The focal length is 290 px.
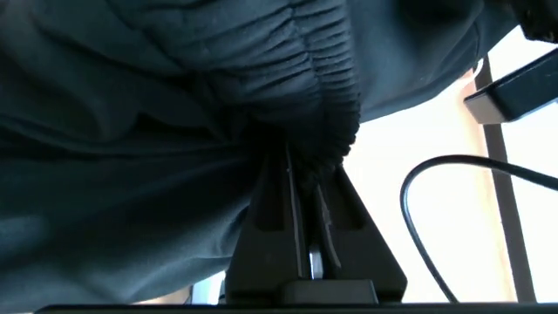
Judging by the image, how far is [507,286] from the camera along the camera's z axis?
130.8 centimetres

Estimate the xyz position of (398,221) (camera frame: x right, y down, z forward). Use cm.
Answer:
(55.2, 29.7, 128.9)

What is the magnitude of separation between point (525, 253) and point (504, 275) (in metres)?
0.150

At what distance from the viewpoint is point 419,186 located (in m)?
1.326

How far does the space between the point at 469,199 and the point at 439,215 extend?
181mm

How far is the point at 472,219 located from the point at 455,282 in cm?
30.3

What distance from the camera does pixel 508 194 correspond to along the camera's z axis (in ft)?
4.317

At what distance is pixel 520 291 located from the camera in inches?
49.36

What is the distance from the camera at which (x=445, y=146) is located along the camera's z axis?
4.402 ft

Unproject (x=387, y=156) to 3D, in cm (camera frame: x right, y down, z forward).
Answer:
(52.0, 0.3, 133.2)

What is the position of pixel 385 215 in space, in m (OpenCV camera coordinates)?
(0.494, 0.272, 1.285)

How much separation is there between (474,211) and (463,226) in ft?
0.315

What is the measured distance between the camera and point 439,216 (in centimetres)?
132.6

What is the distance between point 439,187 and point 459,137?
0.247 meters

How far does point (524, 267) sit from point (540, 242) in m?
0.135

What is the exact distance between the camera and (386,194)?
1304 mm

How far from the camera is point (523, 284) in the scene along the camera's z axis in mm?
1238

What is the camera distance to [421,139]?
52.91 inches
